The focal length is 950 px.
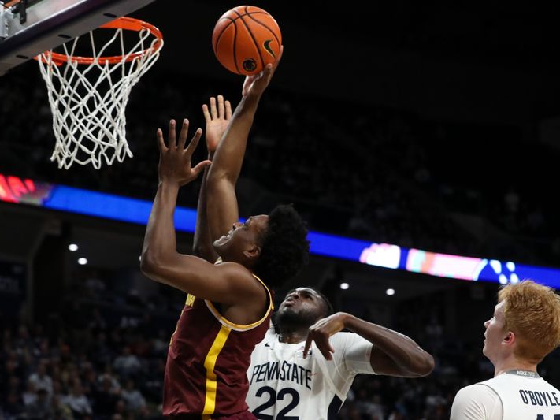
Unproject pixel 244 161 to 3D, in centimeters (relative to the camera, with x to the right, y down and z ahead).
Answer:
(-67, -92, 1789)

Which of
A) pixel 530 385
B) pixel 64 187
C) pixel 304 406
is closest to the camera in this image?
pixel 530 385

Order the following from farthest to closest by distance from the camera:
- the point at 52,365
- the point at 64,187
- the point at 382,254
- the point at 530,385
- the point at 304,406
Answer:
the point at 382,254
the point at 64,187
the point at 52,365
the point at 304,406
the point at 530,385

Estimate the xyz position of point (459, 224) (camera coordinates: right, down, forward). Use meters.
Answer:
(3.82, 0.30, 20.30)

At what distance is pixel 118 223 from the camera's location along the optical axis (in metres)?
16.0

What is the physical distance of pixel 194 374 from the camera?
327 cm

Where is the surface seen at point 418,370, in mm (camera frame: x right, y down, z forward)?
(482, 559, 3321)

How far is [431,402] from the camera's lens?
16134mm

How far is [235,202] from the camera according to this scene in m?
3.90

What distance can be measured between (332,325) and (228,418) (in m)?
0.50

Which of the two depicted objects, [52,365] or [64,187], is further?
[64,187]

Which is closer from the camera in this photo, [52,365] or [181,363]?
[181,363]

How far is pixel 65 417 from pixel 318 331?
8.90 m

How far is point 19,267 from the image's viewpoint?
16.8 meters

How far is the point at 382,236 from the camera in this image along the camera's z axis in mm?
18707

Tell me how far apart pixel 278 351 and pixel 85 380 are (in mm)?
9534

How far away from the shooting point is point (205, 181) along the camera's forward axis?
397 cm

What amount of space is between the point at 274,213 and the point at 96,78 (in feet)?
11.6

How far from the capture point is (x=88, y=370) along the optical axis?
42.8ft

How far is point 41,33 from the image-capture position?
4.04m

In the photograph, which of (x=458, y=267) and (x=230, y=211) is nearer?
(x=230, y=211)

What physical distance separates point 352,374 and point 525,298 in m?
1.10

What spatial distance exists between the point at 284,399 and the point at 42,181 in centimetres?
1191
